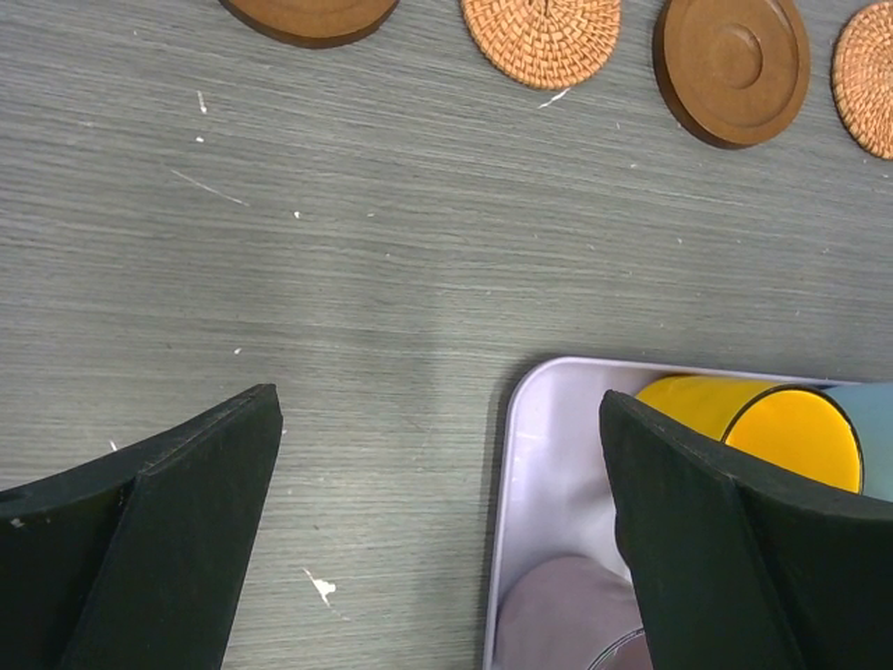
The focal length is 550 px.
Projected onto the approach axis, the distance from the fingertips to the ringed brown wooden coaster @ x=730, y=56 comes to 0.263 m.
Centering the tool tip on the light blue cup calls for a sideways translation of 0.248 m right.
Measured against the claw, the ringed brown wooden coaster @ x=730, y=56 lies right.
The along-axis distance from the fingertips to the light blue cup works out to 0.090 m.
